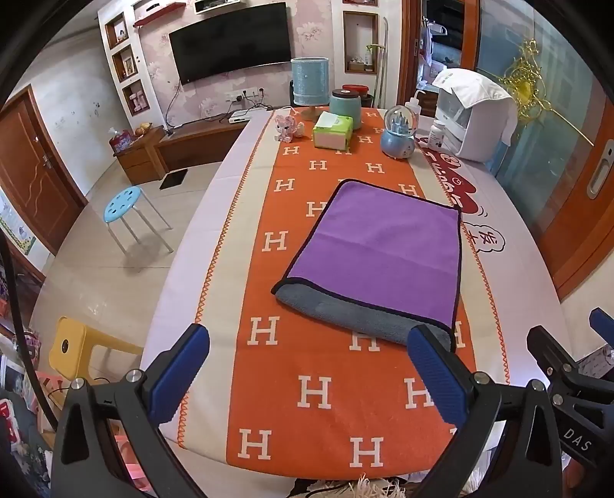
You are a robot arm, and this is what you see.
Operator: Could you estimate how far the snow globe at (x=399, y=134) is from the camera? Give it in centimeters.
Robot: 54.7 cm
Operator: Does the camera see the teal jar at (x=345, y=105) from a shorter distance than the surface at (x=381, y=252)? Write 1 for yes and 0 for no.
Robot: 0
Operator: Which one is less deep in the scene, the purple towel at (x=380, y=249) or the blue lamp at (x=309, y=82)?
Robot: The purple towel
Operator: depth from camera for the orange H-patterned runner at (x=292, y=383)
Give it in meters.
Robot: 0.296 m
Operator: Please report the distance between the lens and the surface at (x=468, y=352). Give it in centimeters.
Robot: 29.1 cm
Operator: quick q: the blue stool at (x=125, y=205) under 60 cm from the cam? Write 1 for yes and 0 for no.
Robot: 0
